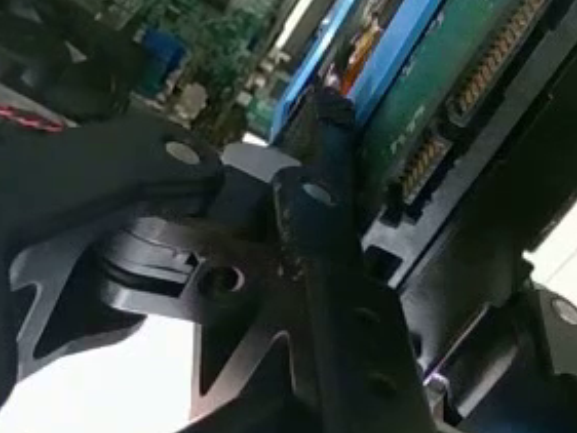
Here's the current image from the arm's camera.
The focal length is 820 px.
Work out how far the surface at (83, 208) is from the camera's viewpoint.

Around 9.6 centimeters

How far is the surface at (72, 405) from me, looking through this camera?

Around 62.1 centimeters

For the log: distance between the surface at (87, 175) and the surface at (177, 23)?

Around 35.3 centimeters

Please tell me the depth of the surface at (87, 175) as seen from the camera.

Around 10.0 centimeters

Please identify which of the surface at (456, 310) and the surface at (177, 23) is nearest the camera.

The surface at (456, 310)

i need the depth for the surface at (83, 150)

Around 10.3 centimeters

